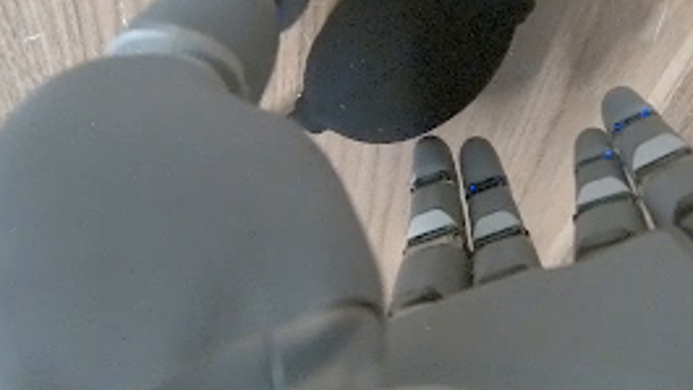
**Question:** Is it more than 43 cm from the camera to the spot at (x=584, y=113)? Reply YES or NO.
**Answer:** NO

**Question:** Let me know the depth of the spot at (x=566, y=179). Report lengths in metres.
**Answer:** 0.29 m

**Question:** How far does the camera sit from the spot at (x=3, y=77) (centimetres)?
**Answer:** 25 cm

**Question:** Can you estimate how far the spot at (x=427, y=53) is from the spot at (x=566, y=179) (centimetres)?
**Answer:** 14 cm

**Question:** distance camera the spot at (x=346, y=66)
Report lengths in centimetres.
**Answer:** 19 cm

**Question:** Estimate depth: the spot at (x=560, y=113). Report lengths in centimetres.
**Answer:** 25 cm

